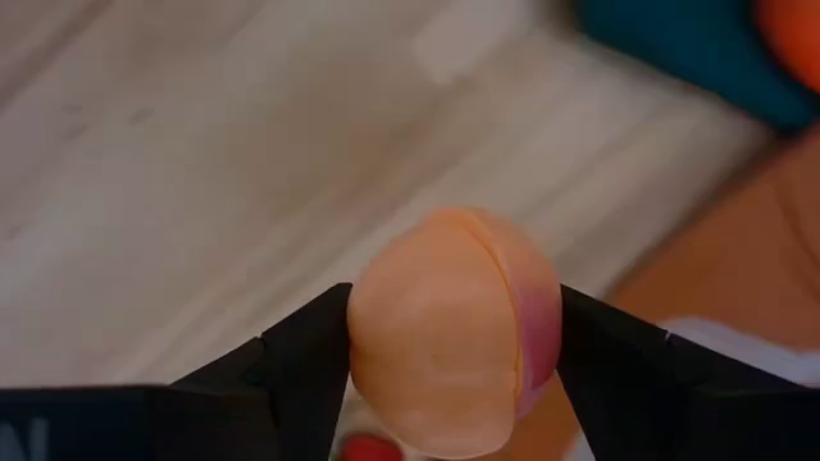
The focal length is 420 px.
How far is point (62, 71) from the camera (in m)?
0.136
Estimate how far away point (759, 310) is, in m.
0.234
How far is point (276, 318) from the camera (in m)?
0.181
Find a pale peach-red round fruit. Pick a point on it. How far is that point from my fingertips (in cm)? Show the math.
Where the fingertips would meet: pixel (451, 307), depth ≈ 11.0 cm
Pale peach-red round fruit: pixel (449, 334), depth ≈ 8.1 cm
Forward = object depth - fingertip depth = 8.1 - 11.0 = -2.9 cm
Right of the fingertips ≈ -0.3 cm
Down from the fingertips ≈ 0.0 cm
Distance = √(forward² + right² + down²) = √((-2.9)² + (-0.3)² + 0.0²) = 2.9 cm
